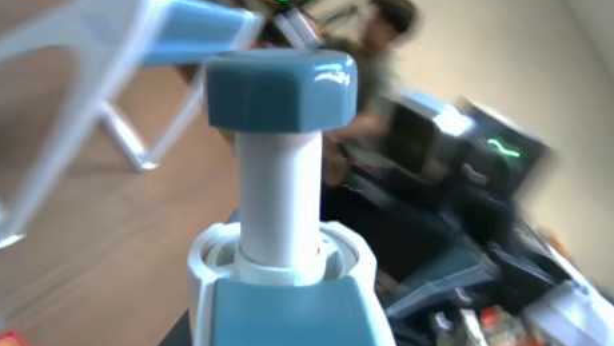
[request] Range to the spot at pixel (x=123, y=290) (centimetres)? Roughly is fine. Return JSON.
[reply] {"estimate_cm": 51}
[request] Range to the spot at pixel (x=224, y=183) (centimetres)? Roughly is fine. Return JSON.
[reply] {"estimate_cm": 92}
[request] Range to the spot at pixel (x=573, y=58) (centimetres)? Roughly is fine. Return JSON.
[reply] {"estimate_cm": 296}
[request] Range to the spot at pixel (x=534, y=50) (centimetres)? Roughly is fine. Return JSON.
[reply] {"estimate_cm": 296}
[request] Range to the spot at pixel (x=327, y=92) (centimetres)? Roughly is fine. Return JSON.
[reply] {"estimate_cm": 7}
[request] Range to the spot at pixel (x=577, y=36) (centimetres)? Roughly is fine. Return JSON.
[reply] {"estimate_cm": 293}
